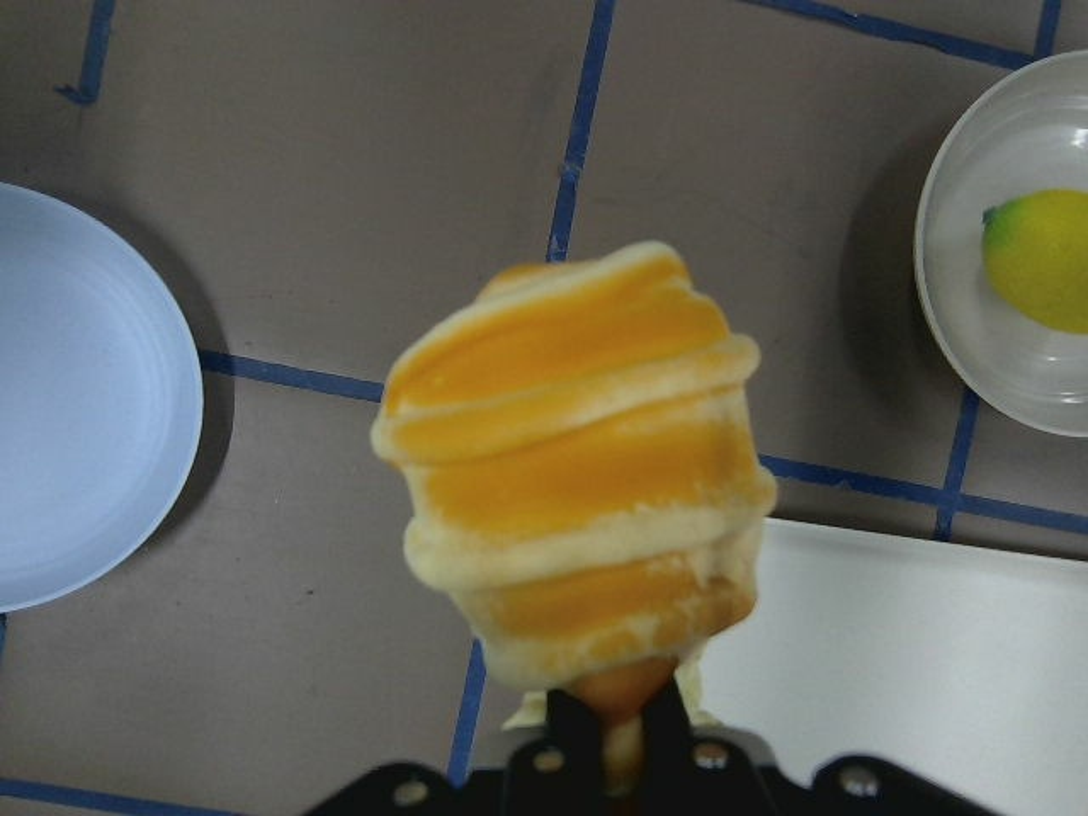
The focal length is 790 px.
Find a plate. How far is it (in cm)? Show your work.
Pixel: (99, 395)
Opposite edges: (101, 223), (101, 575)
Span in pixels = 575 - 223 = 352 px
Real span: about 17.1 cm
Distance from the camera = focal length * real span / span in pixels = 790 * 17.1 / 352 = 38.4 cm
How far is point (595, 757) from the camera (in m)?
0.119
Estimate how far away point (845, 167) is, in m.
0.419
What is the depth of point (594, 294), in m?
0.125
